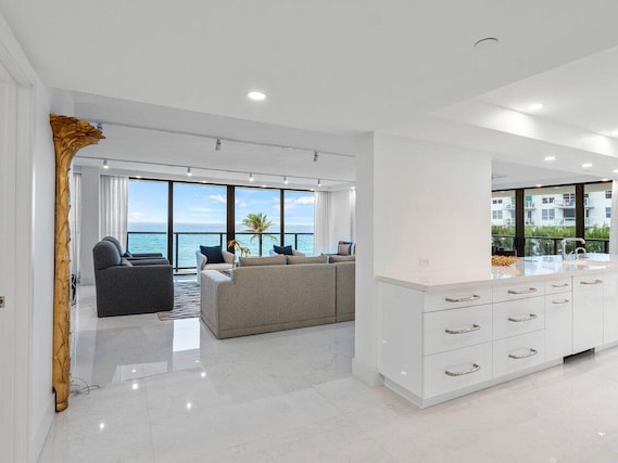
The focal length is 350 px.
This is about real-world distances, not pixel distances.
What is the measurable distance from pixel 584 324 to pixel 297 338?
9.51ft

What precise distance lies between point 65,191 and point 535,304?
383 centimetres

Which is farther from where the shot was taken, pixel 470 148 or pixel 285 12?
pixel 470 148

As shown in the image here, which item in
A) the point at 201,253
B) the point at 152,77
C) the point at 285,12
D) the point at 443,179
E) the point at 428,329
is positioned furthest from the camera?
the point at 201,253

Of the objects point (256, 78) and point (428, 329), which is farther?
point (428, 329)

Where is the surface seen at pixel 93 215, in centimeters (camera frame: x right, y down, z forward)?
(-426, -32, 682)

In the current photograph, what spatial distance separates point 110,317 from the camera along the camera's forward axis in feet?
15.6

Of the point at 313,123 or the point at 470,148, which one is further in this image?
the point at 470,148

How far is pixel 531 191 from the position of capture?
768 cm

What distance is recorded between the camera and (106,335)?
3.98 metres

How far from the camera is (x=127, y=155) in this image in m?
5.71

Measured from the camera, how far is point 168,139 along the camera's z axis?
464 centimetres

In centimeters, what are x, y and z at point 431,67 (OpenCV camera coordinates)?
(65, -88, 186)

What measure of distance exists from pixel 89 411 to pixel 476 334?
9.31 ft

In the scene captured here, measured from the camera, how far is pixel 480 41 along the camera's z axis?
159cm

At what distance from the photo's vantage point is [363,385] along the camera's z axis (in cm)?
286

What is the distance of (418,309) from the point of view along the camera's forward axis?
2484 mm

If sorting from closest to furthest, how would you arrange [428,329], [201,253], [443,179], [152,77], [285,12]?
1. [285,12]
2. [152,77]
3. [428,329]
4. [443,179]
5. [201,253]

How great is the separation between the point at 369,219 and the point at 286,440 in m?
1.74

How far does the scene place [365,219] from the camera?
300cm

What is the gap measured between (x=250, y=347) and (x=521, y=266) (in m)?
3.00

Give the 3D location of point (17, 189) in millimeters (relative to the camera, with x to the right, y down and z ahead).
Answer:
(-1506, -220, 1775)

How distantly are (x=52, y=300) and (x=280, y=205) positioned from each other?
7924mm
